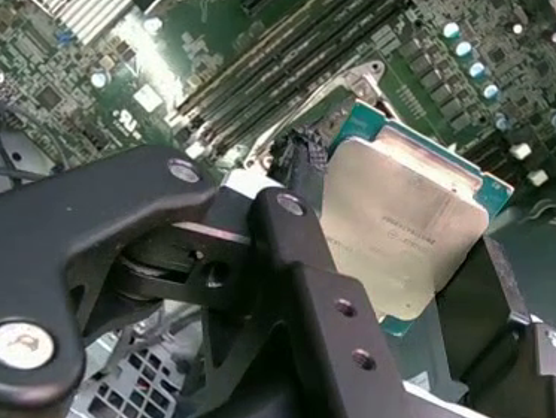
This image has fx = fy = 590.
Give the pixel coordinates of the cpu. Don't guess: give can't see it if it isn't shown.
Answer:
(401, 218)
